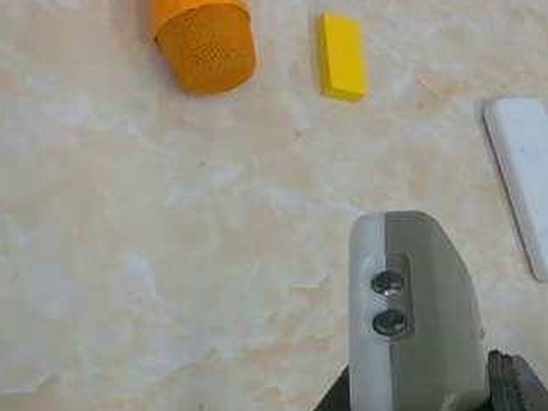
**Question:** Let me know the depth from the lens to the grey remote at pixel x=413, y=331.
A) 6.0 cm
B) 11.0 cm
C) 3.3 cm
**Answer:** B

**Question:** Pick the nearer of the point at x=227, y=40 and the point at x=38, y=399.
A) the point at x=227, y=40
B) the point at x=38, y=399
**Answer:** B

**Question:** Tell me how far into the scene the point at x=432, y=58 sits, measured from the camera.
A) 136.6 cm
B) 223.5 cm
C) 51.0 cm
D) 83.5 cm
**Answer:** C

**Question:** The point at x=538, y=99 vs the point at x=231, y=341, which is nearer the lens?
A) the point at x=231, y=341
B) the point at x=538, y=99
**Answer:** A

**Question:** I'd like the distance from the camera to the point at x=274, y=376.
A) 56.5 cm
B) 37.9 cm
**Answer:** B

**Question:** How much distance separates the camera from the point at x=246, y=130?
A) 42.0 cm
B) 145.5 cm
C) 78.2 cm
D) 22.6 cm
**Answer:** A

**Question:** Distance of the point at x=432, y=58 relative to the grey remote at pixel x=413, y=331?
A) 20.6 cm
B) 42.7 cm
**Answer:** B

